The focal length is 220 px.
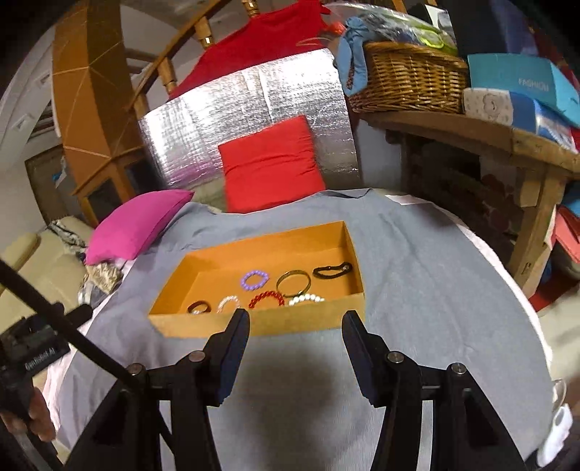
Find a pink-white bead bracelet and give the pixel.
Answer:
[228,303]

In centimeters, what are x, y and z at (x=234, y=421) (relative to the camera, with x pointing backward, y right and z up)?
(-21.4, -7.4, -20.8)

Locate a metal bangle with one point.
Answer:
(294,283)

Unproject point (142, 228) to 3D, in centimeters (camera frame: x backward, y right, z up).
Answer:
(-56.8, -46.3, 8.3)

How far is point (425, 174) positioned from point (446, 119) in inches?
24.65

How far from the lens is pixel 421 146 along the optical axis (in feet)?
2.70

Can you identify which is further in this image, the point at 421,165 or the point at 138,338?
the point at 421,165

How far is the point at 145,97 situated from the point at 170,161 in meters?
0.46

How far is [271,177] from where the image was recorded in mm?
824

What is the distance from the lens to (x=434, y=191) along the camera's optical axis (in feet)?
2.63

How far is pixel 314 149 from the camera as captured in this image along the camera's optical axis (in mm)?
926

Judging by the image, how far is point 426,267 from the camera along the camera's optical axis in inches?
13.42

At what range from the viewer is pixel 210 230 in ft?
2.22

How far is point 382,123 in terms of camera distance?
634mm

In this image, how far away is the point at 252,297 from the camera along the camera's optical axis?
1.284 feet

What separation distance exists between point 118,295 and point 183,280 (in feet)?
1.08

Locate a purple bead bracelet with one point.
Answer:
[255,280]

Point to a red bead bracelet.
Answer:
(266, 299)

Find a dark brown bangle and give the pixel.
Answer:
(198,307)

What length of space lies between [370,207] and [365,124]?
1.852 feet

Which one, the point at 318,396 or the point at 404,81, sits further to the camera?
the point at 404,81

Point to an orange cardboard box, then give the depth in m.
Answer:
(326, 319), 0.286 m

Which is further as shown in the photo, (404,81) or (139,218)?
(139,218)
